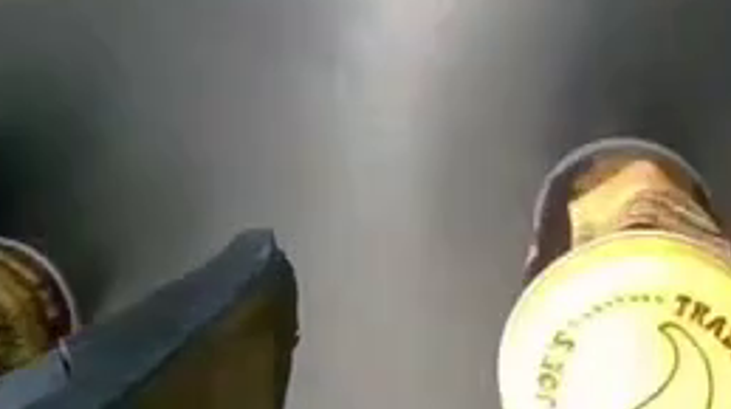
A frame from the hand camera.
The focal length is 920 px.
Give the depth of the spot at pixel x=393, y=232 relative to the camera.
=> 26.2 cm
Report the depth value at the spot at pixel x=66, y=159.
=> 28.0 cm
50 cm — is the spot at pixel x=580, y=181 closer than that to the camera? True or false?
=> true
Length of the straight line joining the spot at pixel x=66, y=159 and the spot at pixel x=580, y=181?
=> 15.0 cm
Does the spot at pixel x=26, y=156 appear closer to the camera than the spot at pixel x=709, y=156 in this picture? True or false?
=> false
